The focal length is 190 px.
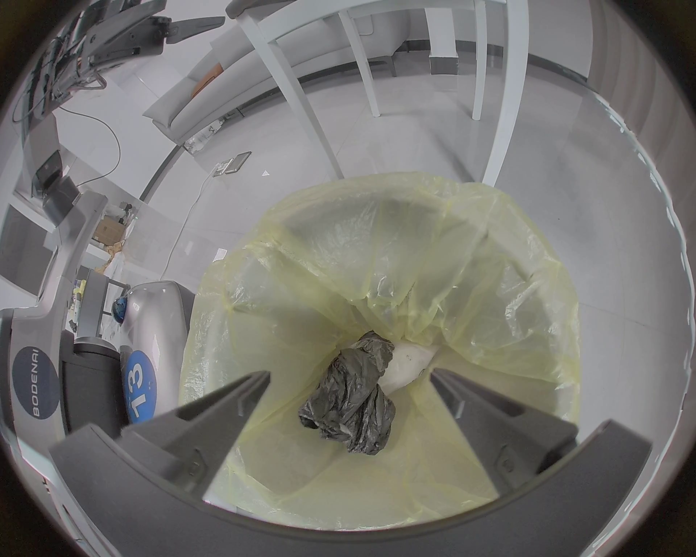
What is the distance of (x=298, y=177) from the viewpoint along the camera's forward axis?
0.899 metres

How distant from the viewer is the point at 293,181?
897 millimetres

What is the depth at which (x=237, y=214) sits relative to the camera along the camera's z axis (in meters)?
0.887

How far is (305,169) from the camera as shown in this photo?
3.023 feet

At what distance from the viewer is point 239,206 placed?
0.930 metres
